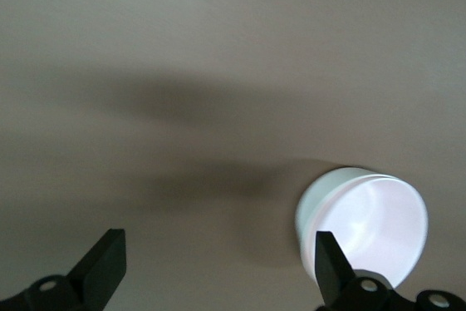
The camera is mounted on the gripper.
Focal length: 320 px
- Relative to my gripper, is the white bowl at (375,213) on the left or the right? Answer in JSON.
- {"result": "right"}
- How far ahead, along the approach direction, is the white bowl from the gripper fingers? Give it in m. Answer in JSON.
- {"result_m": 0.153}
